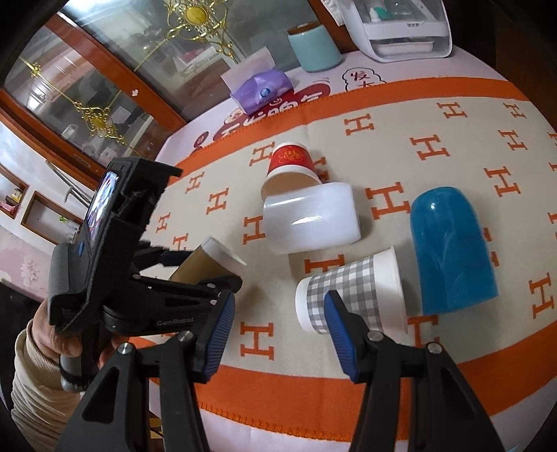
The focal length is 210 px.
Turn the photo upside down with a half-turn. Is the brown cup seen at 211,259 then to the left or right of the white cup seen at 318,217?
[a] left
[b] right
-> [b]
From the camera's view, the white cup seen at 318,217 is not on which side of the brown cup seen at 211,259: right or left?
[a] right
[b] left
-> [b]
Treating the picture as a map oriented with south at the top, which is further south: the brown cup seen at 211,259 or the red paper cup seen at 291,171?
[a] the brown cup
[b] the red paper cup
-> [b]
